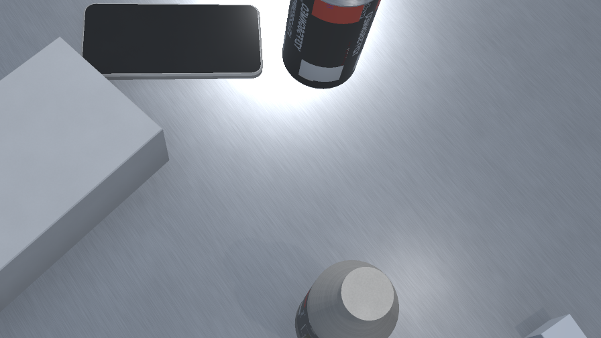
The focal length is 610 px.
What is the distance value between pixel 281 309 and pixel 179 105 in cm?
18.6

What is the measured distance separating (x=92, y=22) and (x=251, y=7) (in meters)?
0.136

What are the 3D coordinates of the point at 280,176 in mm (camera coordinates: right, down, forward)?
(-16, 6, 492)

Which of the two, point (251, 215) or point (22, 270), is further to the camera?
point (251, 215)

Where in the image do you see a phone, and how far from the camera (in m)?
(172,41), 0.518 m

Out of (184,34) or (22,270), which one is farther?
(184,34)

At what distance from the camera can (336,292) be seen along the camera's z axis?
35.7cm

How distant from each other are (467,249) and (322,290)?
16.9 cm

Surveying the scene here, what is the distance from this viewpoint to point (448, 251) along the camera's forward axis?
0.485 metres

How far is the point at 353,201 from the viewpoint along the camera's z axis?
491mm

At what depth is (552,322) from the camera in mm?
456

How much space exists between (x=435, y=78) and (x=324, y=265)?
20.0 cm

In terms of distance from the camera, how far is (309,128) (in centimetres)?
51.2

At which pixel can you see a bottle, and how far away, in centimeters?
[349, 304], 33.9 centimeters

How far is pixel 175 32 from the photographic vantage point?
0.522 meters

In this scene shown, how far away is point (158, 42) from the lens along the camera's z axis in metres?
0.516

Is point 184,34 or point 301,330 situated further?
point 184,34

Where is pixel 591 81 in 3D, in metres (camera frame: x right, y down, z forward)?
(0.268, -0.080, 0.563)

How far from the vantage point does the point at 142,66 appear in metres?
0.506
